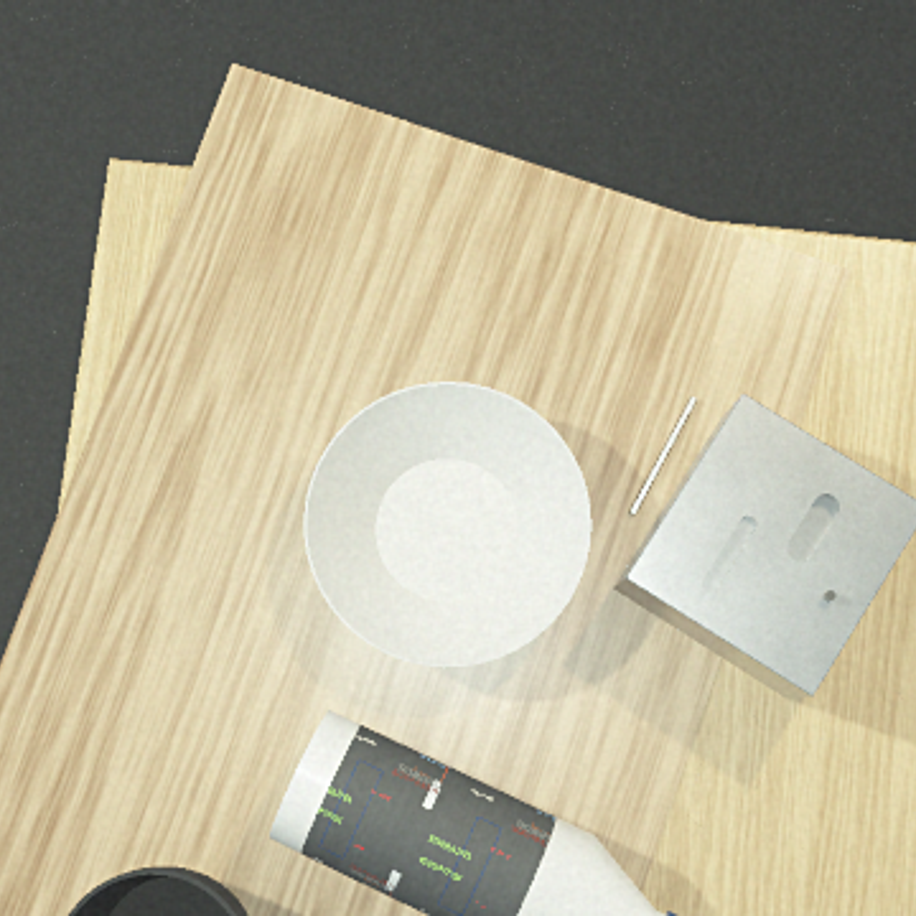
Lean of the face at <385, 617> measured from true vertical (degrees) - 46°
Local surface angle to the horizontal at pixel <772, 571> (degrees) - 0°
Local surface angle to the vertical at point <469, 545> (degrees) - 90°
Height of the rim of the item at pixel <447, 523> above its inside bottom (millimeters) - 28 mm
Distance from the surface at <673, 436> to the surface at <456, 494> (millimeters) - 101 mm
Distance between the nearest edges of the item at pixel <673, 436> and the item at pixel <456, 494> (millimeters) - 36 mm
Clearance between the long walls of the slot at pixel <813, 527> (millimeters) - 11 mm
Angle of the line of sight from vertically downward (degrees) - 8°
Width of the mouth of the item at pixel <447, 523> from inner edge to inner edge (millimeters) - 122 mm
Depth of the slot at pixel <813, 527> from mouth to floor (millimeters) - 8 mm
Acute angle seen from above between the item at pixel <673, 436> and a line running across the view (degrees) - 62°
